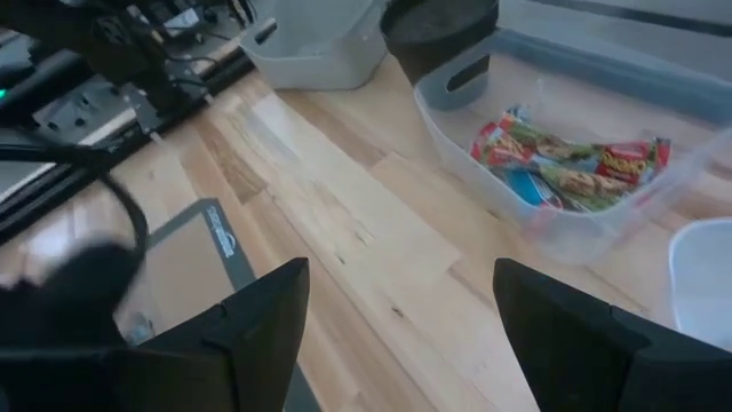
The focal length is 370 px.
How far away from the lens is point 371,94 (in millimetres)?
498

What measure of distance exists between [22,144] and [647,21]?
2337 mm

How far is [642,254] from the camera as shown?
0.881 ft

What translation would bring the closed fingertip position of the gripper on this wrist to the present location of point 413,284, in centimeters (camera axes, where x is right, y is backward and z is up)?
(2.8, -20.4, -4.5)

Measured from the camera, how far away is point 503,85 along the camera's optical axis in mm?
421

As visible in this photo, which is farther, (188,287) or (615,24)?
(615,24)

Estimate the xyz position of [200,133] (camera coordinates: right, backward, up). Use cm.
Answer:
(-26.5, -58.7, 11.9)

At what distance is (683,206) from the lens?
10.99 inches

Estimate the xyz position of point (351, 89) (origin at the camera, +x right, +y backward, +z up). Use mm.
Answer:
(-22, -519, 166)

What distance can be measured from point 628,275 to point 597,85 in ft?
0.691

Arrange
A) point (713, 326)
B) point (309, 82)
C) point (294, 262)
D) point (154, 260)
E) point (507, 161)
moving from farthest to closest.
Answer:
point (309, 82), point (154, 260), point (507, 161), point (713, 326), point (294, 262)

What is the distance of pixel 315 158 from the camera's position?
454 mm

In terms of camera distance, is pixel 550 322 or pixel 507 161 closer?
pixel 550 322

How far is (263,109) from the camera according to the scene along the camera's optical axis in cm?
56.7

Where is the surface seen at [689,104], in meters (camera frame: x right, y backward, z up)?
(0.275, -0.315, 0.089)

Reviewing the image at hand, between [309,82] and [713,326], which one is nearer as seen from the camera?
[713,326]

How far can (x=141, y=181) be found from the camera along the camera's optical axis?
558 mm

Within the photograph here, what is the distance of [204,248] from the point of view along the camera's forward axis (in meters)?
0.422

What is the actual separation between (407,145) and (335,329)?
0.696 feet

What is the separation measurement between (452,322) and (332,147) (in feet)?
0.856

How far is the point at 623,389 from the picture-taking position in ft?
0.198

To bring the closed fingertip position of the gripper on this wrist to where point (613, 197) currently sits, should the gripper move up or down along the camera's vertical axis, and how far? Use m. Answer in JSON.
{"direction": "up", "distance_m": 0.027}

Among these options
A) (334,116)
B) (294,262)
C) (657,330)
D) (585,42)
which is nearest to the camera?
(657,330)

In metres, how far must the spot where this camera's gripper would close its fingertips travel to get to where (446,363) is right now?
0.190

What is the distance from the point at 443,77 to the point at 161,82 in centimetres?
47.4

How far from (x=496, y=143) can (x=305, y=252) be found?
205mm

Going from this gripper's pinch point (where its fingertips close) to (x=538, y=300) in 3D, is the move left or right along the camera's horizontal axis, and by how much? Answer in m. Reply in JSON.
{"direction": "right", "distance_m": 0.028}
